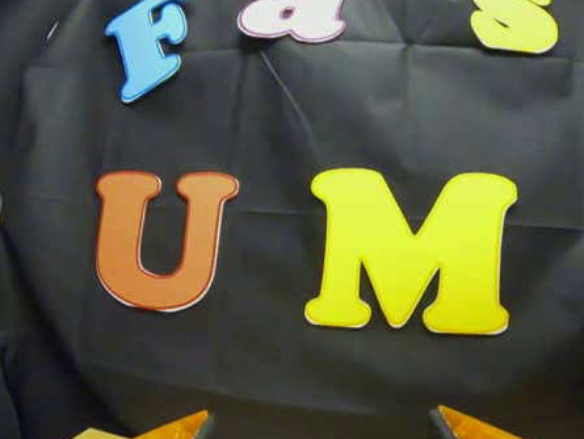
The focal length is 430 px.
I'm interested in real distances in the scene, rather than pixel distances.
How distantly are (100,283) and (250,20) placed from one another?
410 mm

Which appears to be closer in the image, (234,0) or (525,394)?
(525,394)

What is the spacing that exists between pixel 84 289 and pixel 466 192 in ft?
1.48

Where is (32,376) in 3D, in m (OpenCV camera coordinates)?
(-0.365, 0.234, 0.460)

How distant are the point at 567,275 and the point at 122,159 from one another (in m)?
0.53

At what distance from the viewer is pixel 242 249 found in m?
0.43

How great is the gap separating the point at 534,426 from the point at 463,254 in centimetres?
22.9

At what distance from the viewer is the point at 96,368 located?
447 millimetres

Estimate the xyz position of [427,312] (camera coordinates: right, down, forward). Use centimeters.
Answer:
(12.8, 10.0, 37.6)

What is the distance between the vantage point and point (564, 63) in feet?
1.24

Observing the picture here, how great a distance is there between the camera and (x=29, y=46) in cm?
59.1

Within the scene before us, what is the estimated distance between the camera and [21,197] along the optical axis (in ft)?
1.68

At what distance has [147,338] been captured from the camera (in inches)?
17.27

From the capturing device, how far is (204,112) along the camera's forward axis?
1.543ft

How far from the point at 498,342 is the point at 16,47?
0.89m

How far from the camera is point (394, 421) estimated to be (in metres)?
0.37

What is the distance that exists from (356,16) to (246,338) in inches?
17.08

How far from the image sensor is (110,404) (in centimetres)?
44.0

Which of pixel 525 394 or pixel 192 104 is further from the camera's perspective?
pixel 192 104

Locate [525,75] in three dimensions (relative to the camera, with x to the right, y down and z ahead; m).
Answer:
(0.253, -0.186, 0.388)
